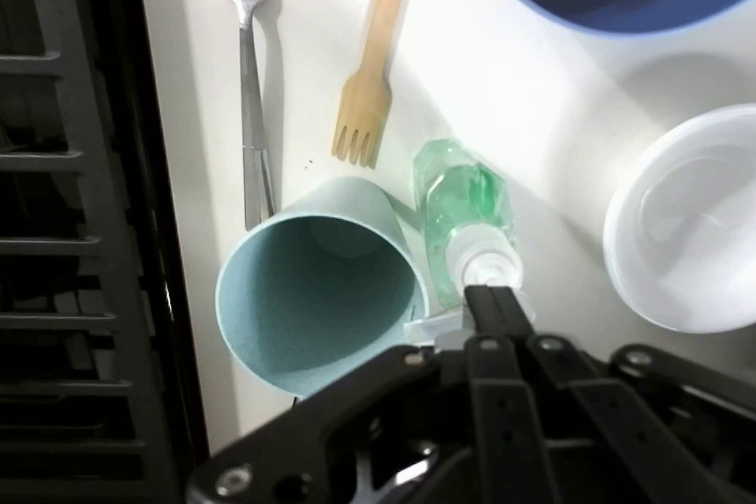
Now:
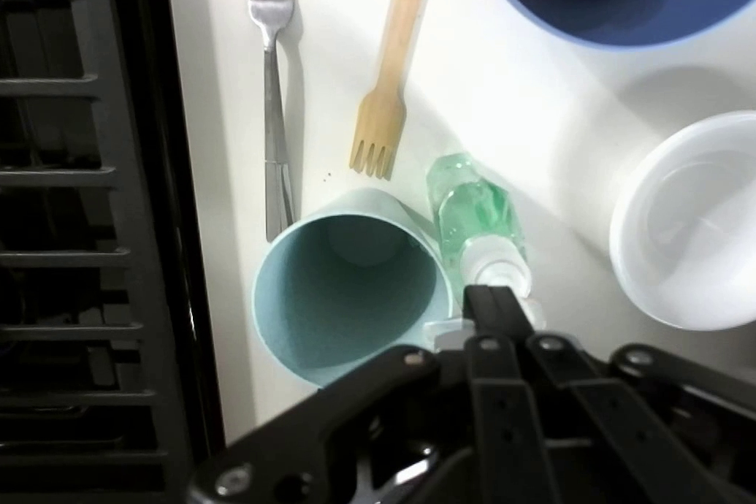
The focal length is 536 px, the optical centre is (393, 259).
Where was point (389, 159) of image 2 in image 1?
[374, 146]
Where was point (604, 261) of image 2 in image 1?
[597, 256]
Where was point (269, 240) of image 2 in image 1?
[247, 230]
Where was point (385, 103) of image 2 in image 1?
[369, 86]
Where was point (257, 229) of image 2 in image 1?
[235, 218]
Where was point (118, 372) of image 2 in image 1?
[96, 359]
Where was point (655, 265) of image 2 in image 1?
[651, 263]
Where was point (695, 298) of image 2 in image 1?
[692, 298]
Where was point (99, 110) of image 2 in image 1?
[64, 90]
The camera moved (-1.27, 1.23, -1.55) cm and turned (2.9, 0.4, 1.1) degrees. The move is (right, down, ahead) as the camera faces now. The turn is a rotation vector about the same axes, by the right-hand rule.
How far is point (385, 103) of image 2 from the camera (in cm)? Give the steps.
In image 1: (369, 86)
Lens distortion: small
Corrected for the turn = (369, 86) rotated by (-2.9, -0.4, -1.1) degrees = (363, 116)
Disparity in x = 363 - 385 = -22 px
Pixels from centre = 363 - 393 = -30 px
Depth = (focal length * move right - pixels from centre * move ahead) / disparity = (536 * (-1.27) - (-30) * (-1.55)) / (-22) = (-680.72 - 46.5) / (-22) = -727.22 / (-22) = 33.1 cm
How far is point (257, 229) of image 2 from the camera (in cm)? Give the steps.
In image 1: (235, 218)
Lens distortion: small
Corrected for the turn = (235, 218) rotated by (-2.9, -0.4, -1.1) degrees = (231, 248)
Disparity in x = 231 - 257 = -26 px
Pixels from centre = 231 - 393 = -162 px
Depth = (focal length * move right - pixels from centre * move ahead) / disparity = (536 * (-1.27) - (-162) * (-1.55)) / (-26) = (-680.72 - 251.1) / (-26) = -931.82 / (-26) = 35.8 cm
